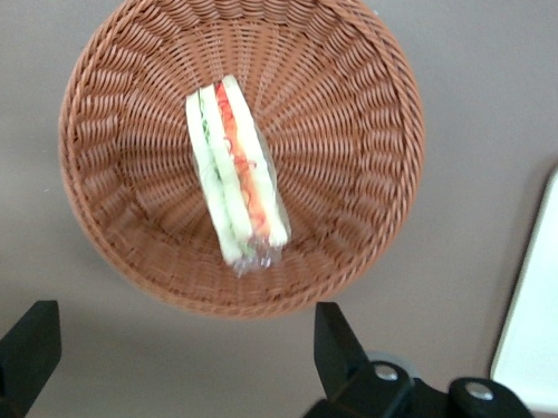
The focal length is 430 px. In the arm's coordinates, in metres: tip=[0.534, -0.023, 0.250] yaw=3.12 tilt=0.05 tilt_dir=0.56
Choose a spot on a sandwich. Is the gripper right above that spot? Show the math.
Sandwich: pixel (237, 172)
Going straight down, the gripper lands at: (212, 204)
Error right in the image ≈ 0.018 m
Error up in the image ≈ 0.021 m
Image right, in the arm's axes = (cos(yaw), sin(yaw)) = (cos(3.12), sin(3.12)) = (-1.000, 0.022)
Image up, in the arm's axes = (-sin(yaw), cos(yaw)) = (-0.022, -1.000)
Move = error right * image right + error up * image up = 0.018 * (-1.000, 0.022) + 0.021 * (-0.022, -1.000) = (-0.018, -0.021) m
Target = tip + move = (0.534, -0.023) + (-0.018, -0.021) = (0.516, -0.044) m
Length of the move = sqrt((-0.018)^2 + (-0.021)^2) = 0.028 m
Lined up (within 0.02 m)? 0.028 >= 0.02, so no
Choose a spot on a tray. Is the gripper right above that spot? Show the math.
Tray: pixel (544, 309)
Going straight down, the gripper lands at: (212, 204)
Error right in the image ≈ 0.320 m
Error up in the image ≈ -0.140 m
Image right, in the arm's axes = (cos(yaw), sin(yaw)) = (cos(3.12), sin(3.12)) = (-1.000, 0.022)
Image up, in the arm's axes = (-sin(yaw), cos(yaw)) = (-0.022, -1.000)
Move = error right * image right + error up * image up = 0.320 * (-1.000, 0.022) + (-0.140) * (-0.022, -1.000) = (-0.317, 0.147) m
Target = tip + move = (0.534, -0.023) + (-0.317, 0.147) = (0.217, 0.124) m
Length of the move = sqrt((-0.317)^2 + 0.147^2) = 0.349 m
Lined up (within 0.02 m)? 0.349 >= 0.02, so no
